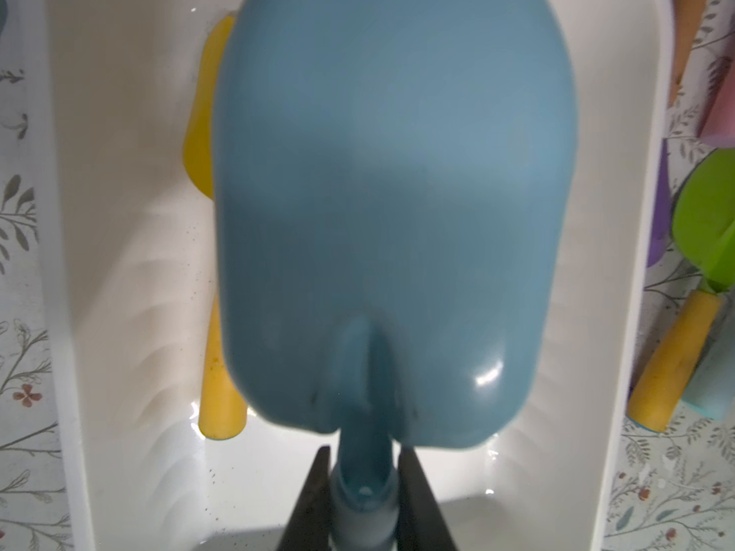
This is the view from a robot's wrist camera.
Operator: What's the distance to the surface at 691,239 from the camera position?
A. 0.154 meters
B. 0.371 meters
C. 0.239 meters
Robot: C.
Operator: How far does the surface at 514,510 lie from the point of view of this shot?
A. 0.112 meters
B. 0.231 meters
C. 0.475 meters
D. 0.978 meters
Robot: B.
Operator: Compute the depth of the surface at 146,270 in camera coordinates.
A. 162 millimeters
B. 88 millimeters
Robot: A.
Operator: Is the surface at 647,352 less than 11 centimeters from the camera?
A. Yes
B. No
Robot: B.
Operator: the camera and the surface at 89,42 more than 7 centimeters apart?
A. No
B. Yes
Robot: B.
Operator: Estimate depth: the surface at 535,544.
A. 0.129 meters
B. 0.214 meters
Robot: B.
